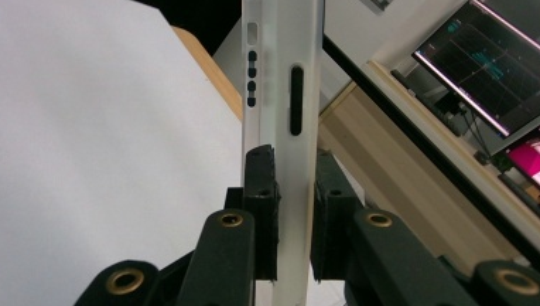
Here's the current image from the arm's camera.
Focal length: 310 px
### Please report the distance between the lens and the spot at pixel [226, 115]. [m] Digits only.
0.471

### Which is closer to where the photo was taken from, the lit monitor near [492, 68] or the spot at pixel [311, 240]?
spot at pixel [311, 240]

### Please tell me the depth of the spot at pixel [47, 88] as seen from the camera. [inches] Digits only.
11.2

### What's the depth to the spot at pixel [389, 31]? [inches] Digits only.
50.5

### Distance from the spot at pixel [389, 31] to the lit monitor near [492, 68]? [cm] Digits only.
57.7

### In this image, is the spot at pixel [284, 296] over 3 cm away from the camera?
Yes.

